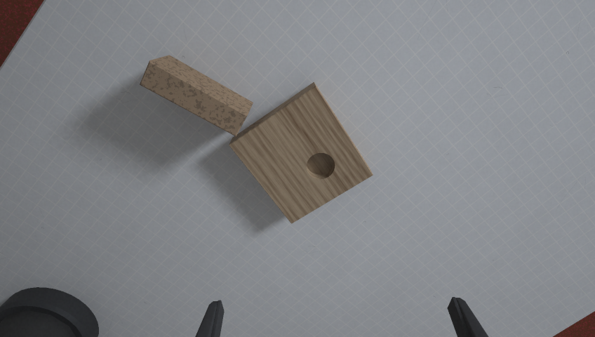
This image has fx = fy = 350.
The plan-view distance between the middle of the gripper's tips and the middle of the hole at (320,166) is 2 cm.
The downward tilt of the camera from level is 67 deg.
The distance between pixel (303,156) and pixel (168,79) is 11 cm.
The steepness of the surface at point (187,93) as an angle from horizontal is 0 deg.
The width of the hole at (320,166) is 2 cm.
